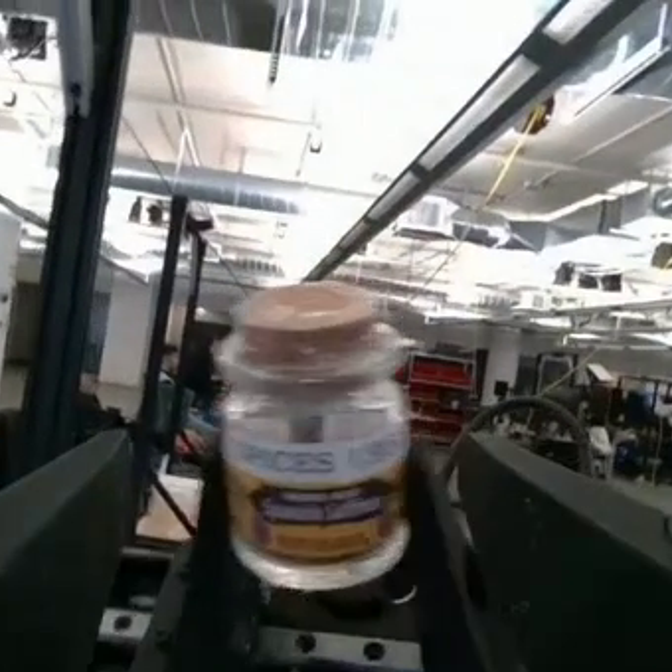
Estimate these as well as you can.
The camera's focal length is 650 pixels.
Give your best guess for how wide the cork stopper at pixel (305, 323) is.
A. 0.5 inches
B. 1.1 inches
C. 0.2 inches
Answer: B
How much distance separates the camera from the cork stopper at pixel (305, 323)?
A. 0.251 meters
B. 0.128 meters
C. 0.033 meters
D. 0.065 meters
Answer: B
